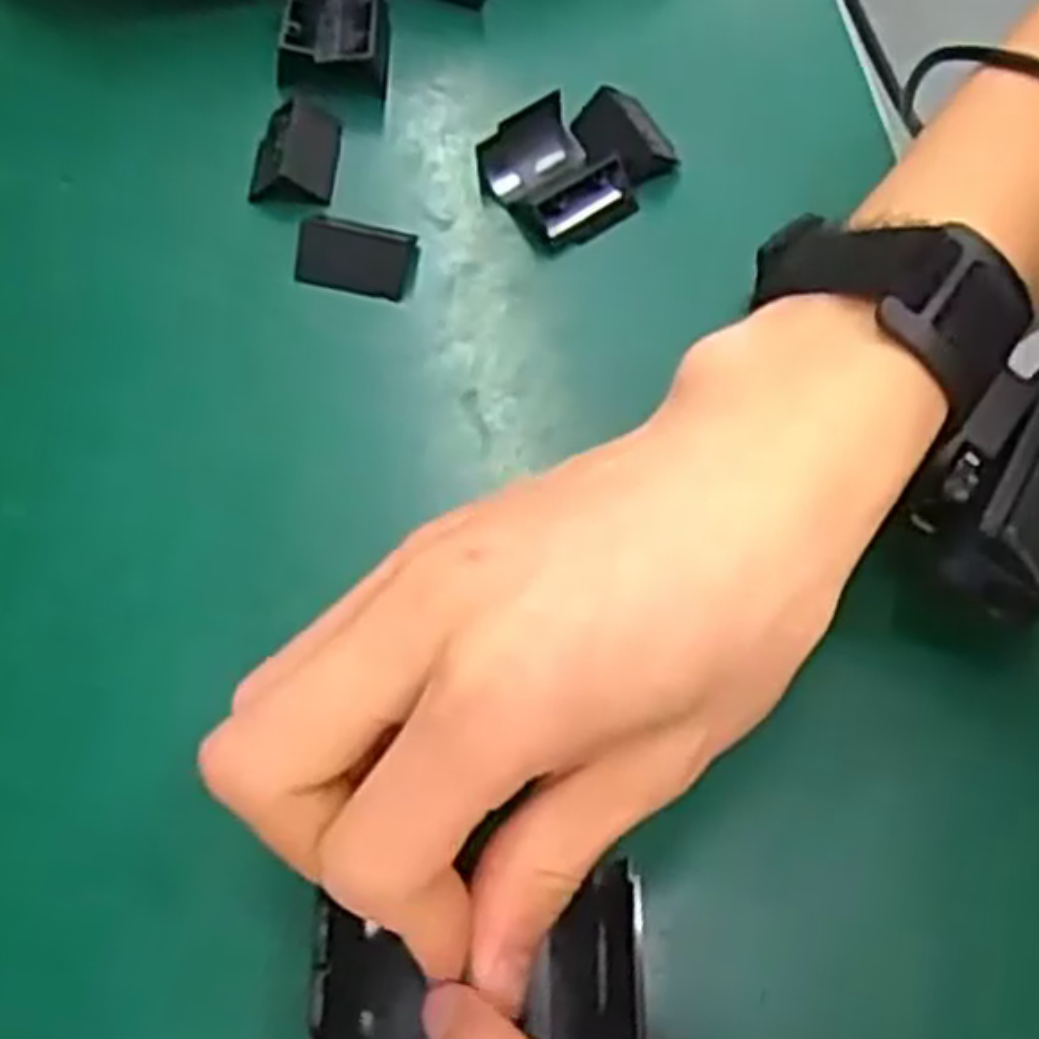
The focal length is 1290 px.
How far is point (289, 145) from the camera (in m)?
0.390
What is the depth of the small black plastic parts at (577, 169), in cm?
39.2
